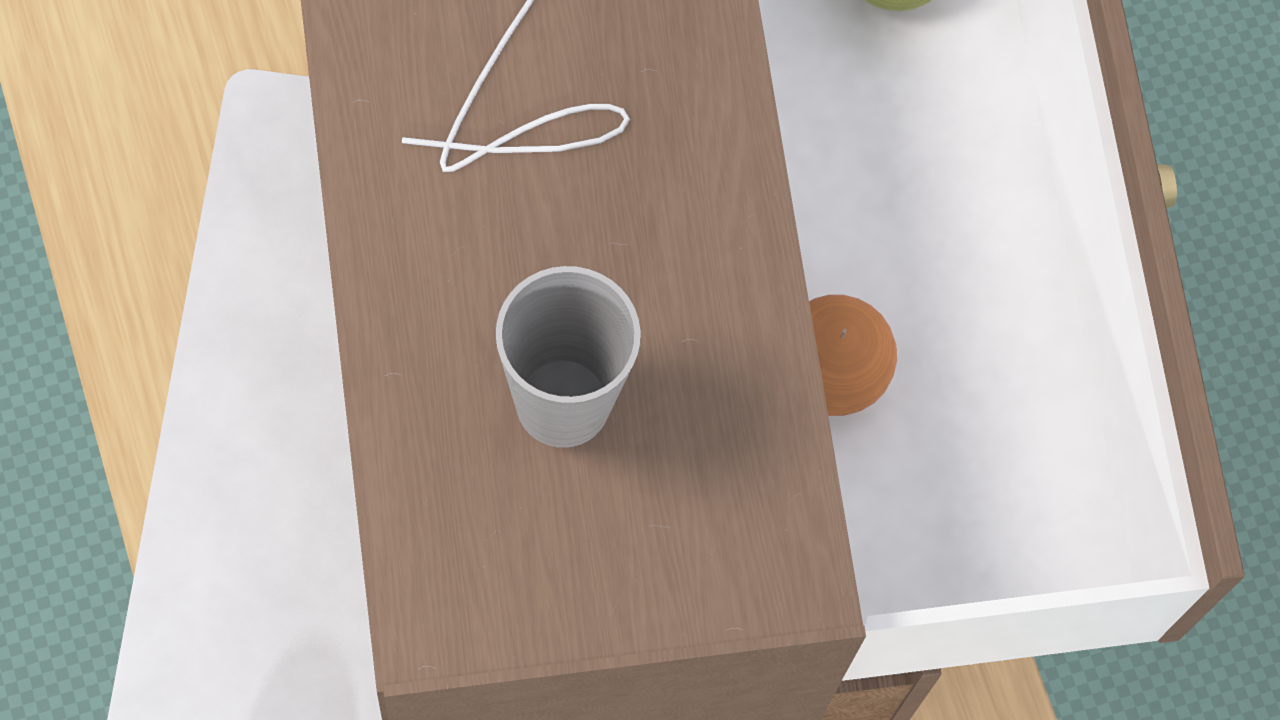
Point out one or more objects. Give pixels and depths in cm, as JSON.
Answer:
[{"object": "cup", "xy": [566, 351], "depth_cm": 145.2}]

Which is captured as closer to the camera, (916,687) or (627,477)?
(627,477)

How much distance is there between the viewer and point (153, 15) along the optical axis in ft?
6.151

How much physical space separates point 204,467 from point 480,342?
371 mm

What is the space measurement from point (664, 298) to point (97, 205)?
51.3 centimetres

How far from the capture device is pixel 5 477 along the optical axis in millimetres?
2707

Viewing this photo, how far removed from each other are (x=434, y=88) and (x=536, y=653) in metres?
0.319

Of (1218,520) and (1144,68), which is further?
(1144,68)

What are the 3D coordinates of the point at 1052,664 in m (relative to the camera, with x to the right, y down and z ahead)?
(0.401, 0.296, 2.699)

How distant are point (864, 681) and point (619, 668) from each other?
0.814 ft

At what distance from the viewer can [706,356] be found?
1472mm

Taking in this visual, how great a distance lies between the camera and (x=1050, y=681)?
8.835 ft

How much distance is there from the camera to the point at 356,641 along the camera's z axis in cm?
174.2

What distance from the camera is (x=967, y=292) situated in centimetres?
165.9

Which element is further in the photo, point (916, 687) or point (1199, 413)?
point (916, 687)

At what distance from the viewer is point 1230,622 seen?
8.928 feet

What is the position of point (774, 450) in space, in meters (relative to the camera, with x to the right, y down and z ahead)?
(0.071, 0.048, 1.457)

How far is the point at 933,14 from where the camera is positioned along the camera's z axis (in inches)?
67.61
